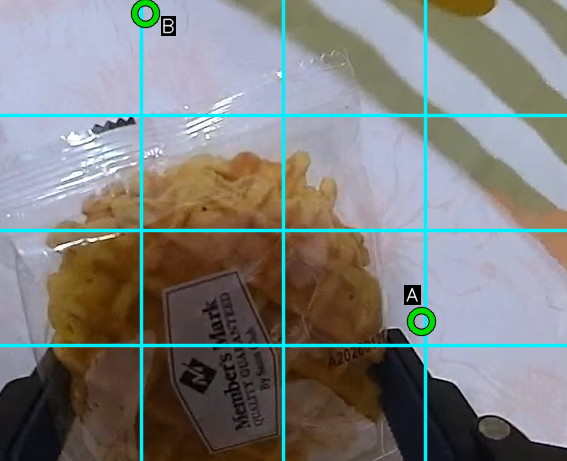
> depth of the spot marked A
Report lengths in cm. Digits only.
15.1
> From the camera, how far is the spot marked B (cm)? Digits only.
15.3
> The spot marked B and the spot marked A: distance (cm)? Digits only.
15.2
